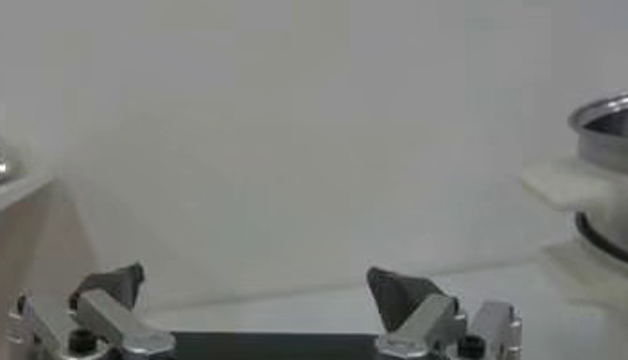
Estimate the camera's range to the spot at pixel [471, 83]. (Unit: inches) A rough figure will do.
28 inches

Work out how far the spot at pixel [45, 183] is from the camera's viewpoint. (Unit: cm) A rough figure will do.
73 centimetres

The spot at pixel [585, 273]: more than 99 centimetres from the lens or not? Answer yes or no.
no

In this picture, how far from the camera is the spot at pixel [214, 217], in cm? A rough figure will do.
74 centimetres

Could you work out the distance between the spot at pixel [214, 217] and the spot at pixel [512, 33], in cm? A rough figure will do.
41 centimetres

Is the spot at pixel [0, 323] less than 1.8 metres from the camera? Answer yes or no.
yes

